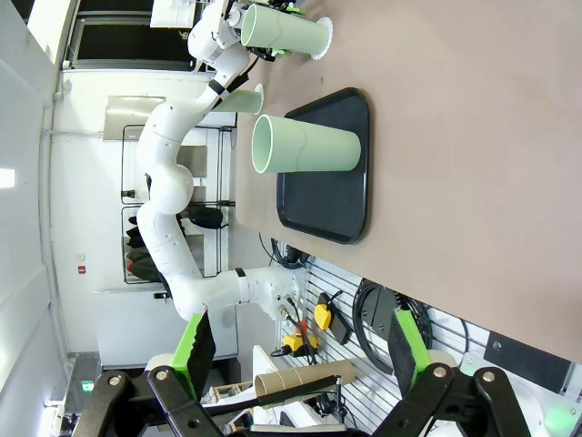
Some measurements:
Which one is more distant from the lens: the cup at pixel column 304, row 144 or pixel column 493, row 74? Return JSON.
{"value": "cup at pixel column 304, row 144"}

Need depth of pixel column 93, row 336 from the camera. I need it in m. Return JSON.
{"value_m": 3.902}

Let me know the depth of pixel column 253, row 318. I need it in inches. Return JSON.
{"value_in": 154.4}

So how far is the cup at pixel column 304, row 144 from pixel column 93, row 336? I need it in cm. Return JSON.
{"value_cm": 475.1}

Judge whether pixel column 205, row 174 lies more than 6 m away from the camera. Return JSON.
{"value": false}

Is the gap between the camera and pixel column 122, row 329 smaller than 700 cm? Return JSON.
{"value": true}

